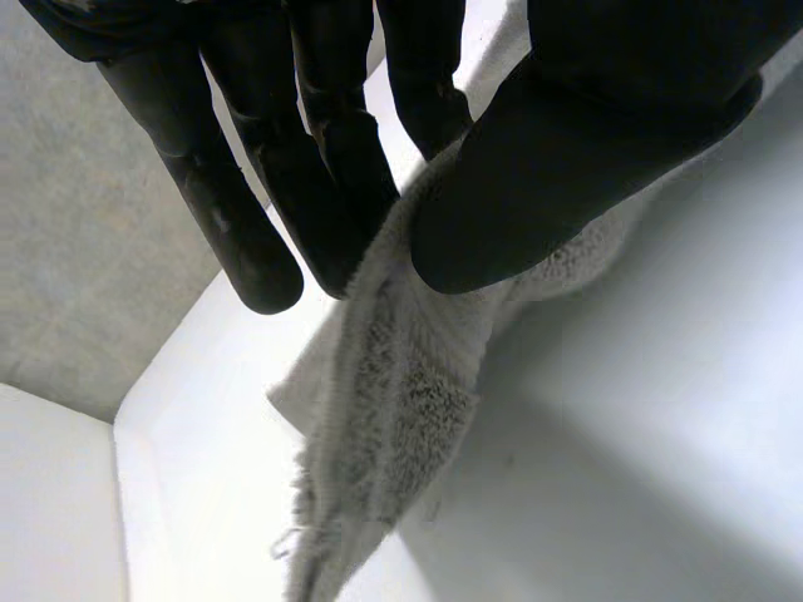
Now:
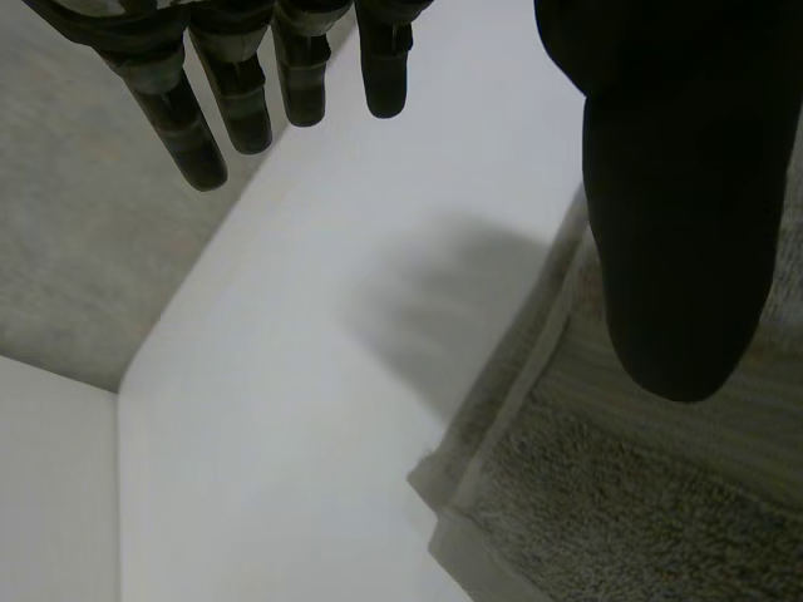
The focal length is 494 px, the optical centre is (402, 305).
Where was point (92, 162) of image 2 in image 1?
[109, 229]
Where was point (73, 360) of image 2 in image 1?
[75, 393]
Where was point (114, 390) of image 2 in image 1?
[110, 421]
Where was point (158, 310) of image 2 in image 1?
[153, 351]
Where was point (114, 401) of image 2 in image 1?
[110, 430]
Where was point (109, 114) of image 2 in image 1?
[127, 191]
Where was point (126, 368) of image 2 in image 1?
[120, 401]
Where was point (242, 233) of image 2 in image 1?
[232, 290]
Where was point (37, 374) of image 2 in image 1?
[45, 404]
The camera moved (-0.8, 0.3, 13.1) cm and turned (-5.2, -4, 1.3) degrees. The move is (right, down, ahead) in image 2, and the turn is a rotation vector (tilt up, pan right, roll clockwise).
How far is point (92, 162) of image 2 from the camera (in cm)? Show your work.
In image 1: (109, 229)
Lens distortion: small
Corrected for the turn = (109, 229) rotated by (5.2, 4, -1.3) degrees = (147, 192)
Parallax in x = 147 - 92 = 55 px
Pixels from centre = 147 - 402 = -255 px
Depth = (focal length × move right - pixels from centre × move ahead) / parallax = (494 × (-0.8) - (-255) × 13.1) / 55 = (-395.2 - (-3340.5)) / 55 = 2945.3 / 55 = 53.6 cm
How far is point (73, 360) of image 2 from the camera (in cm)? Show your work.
In image 1: (75, 393)
Lens distortion: small
Corrected for the turn = (75, 393) rotated by (5.2, 4, -1.3) degrees = (127, 351)
Parallax in x = 127 - 73 = 54 px
Pixels from centre = 127 - 402 = -275 px
Depth = (focal length × move right - pixels from centre × move ahead) / parallax = (494 × (-0.8) - (-275) × 13.1) / 54 = (-395.2 - (-3602.5)) / 54 = 3207.3 / 54 = 59.4 cm
